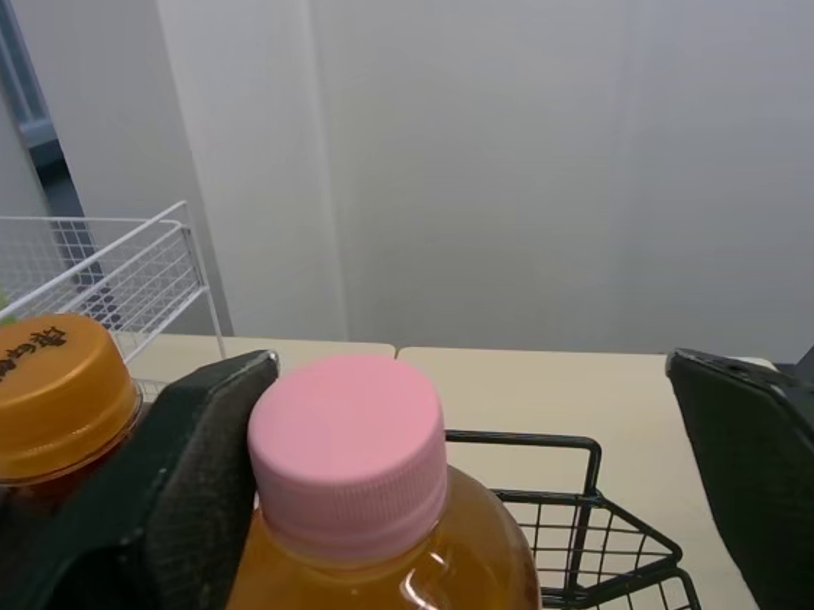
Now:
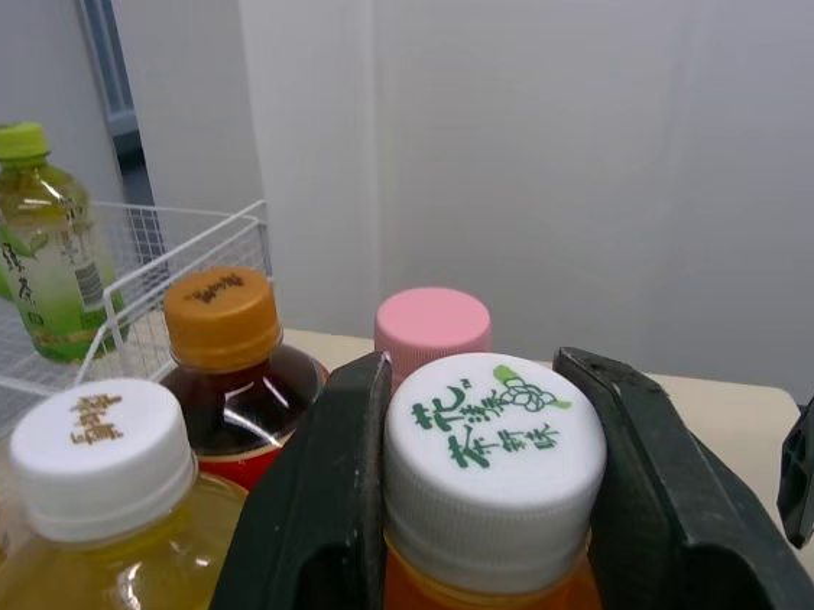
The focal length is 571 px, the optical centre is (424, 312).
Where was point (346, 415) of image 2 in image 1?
on the gripper
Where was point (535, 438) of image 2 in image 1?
out of view
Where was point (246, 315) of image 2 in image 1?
[72, 389]
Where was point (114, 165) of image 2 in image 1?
[33, 178]
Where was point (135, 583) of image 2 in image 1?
out of view
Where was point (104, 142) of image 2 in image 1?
[18, 155]
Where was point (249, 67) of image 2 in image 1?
[168, 58]
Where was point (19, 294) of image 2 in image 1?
out of view
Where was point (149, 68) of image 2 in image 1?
[57, 69]
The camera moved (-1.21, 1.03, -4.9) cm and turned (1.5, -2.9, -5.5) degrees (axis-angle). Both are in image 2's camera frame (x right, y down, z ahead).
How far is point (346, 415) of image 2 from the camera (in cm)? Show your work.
In image 1: it moves with the camera, so can't triangulate
Depth by eye ≈ 7.0 cm
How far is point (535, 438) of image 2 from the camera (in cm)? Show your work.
In image 1: out of view, so can't triangulate
Depth by eye ≈ 7.5 cm
